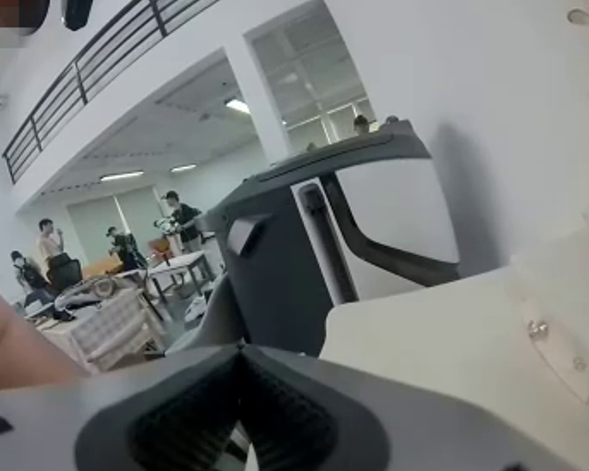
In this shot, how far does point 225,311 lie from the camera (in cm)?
85.9

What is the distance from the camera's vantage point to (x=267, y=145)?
7.377ft

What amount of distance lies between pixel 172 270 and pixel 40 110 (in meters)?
3.629

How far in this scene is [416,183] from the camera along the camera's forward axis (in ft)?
1.982

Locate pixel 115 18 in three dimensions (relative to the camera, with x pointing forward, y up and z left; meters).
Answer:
(2.187, 2.820, 2.158)

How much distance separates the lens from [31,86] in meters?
2.594

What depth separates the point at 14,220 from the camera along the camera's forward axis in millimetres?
3186

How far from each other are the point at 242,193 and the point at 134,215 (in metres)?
5.139

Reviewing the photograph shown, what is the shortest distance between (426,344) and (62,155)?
4478mm

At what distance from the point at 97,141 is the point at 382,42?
3.482 metres

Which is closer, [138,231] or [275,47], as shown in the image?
[275,47]

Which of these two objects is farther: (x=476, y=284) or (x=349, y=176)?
(x=349, y=176)

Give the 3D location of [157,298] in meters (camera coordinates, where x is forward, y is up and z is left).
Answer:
(3.571, -0.995, 2.070)

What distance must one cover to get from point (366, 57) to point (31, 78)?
16.956 ft

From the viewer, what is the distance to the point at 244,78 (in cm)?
210.9

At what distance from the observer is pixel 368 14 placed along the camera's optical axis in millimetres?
949

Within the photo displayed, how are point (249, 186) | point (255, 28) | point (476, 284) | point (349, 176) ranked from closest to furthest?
point (476, 284) → point (349, 176) → point (249, 186) → point (255, 28)

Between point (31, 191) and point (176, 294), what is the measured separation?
3.270 metres

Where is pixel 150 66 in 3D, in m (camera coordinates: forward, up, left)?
(2.209, 1.859, 1.502)

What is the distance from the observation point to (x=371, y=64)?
1408mm

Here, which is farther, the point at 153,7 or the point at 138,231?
the point at 138,231

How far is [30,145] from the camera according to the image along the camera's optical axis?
9.608 ft

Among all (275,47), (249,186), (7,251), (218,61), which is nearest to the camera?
(249,186)
